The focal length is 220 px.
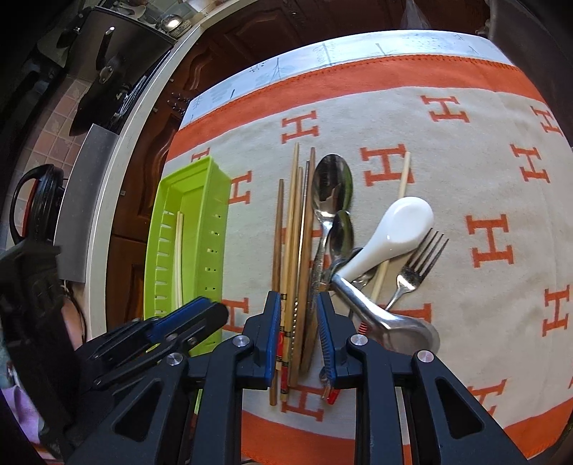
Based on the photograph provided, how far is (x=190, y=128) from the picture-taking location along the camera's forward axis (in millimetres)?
345

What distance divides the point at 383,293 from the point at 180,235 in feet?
0.870

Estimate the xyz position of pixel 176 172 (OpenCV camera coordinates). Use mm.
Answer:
(-161, -98, 253)

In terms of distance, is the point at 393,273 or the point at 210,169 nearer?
the point at 393,273

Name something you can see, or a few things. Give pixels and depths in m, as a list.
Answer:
- cloth (466, 172): 0.149 m

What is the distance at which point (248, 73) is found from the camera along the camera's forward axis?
32.2cm

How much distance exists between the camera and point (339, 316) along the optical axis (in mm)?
98

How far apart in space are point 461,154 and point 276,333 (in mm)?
216

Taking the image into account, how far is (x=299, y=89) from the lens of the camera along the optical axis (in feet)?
0.815

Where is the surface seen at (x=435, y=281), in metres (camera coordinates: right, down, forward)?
(0.112, 0.029, 0.151)

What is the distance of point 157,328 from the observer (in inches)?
5.05

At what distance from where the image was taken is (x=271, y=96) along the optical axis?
26.8 centimetres

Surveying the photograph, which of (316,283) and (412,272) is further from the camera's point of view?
(316,283)

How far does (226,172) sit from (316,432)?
0.325 metres

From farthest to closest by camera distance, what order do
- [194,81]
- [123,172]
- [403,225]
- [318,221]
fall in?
[194,81]
[123,172]
[318,221]
[403,225]

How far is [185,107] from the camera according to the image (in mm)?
487

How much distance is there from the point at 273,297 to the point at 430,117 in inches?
8.97

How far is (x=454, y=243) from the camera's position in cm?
14.8
